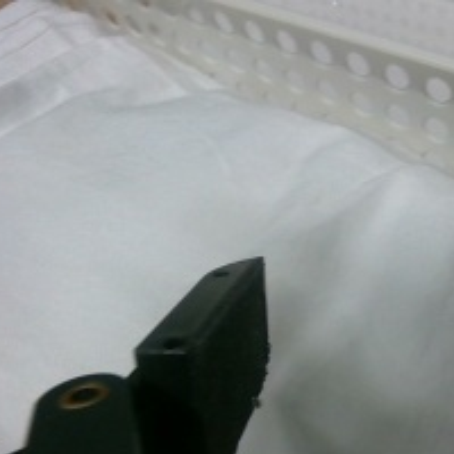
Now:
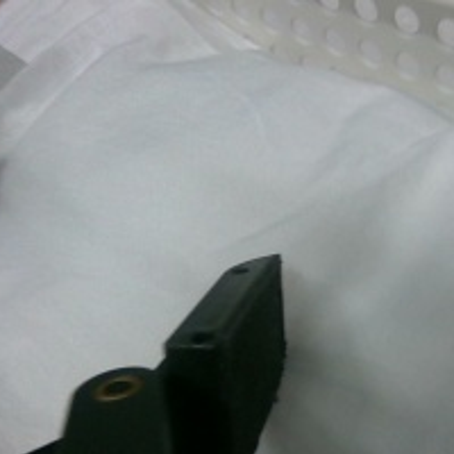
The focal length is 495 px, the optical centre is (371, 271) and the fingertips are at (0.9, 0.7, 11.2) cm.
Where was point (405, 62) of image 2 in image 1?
[359, 100]
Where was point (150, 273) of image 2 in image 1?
[119, 304]
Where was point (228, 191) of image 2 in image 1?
[192, 226]
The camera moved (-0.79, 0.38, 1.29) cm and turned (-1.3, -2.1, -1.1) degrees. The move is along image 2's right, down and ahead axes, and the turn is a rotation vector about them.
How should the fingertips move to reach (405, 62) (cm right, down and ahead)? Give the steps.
In image 1: (359, 100)
Lens distortion: small
Without the rotation = (359, 100) rotated by (1.3, 2.1, 1.1) degrees = (381, 87)
Shift in y = 87 − 62 = 25 px
Pixels from centre = 87 − 271 = -184 px
Depth = (focal length × move down − pixels from centre × move ahead) / shift = (495 × 0.38 − (-184) × 1.29) / 25 = (188.1 − (-237.36)) / 25 = 425.46 / 25 = 17.0 cm
Right of the camera = (x − centre x) × depth / focal length = (405 − 371) × 17.0 / 495 = 1.2 cm
Down from the camera = (y − centre y) × depth / focal length = (62 − 271) × 17.0 / 495 = -7.2 cm
From the fingertips = (right, down, depth) − fingertips = (1.2, -7.2, 17.0) − (0.9, 0.7, 11.2) = (0.3, -7.9, 5.8) cm
If I closed now, would that point be between the fingertips? no
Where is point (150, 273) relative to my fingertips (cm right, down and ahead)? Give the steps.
In image 1: (119, 304)
Lens distortion: small
Without the rotation = (119, 304) rotated by (1.3, 2.1, 1.1) degrees = (141, 288)
Shift in y = 288 − 273 = 15 px
Pixels from centre = 288 − 271 = 17 px
Depth = (focal length × move down − pixels from centre × move ahead) / shift = (495 × 0.38 − 17 × 1.29) / 15 = (188.1 − 21.93) / 15 = 166.17 / 15 = 11.1 cm
Right of the camera = (x − centre x) × depth / focal length = (150 − 371) × 11.1 / 495 = -5.0 cm
Down from the camera = (y − centre y) × depth / focal length = (273 − 271) × 11.1 / 495 = 0.0 cm
From the fingertips = (right, down, depth) − fingertips = (-5.0, 0.0, 11.1) − (0.9, 0.7, 11.2) = (-5.9, -0.7, -0.1) cm
If I closed now, would that point be between the fingertips? no
